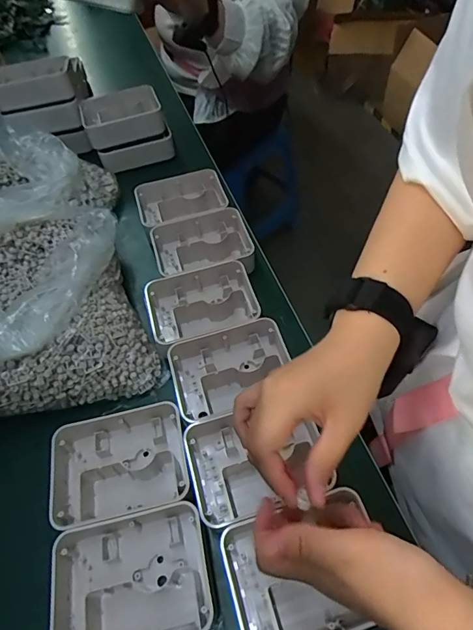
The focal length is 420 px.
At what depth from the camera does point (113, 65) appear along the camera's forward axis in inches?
42.23

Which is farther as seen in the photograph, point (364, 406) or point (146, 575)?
point (146, 575)

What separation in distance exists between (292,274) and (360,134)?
0.857m

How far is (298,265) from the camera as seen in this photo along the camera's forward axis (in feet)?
5.496

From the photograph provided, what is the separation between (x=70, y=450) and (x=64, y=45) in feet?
3.334

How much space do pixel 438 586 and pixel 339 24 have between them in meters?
2.185

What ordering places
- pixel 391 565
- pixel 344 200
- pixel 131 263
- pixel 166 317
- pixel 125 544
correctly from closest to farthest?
pixel 391 565, pixel 125 544, pixel 166 317, pixel 131 263, pixel 344 200

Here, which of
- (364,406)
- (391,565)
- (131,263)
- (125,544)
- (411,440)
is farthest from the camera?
(131,263)

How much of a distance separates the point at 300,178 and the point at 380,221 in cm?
133.9

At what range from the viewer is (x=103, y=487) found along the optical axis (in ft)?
1.380

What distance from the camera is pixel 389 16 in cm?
178.4

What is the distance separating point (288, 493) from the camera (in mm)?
243

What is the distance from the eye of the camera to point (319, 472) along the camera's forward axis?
249mm

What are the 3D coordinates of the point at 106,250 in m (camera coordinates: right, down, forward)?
(-0.157, -0.078, 0.508)

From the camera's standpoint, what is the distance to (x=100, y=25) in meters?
0.971

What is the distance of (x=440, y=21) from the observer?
1.665 meters

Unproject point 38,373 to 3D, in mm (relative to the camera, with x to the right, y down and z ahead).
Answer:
(-199, 59, 423)

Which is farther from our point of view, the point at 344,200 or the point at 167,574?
the point at 344,200

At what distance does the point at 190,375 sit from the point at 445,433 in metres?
0.273

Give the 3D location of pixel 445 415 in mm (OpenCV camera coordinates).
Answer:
(157, 76, 316)

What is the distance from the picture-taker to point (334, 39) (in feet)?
6.098

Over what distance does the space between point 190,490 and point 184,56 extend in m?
1.017

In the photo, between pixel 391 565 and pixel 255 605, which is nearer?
pixel 391 565
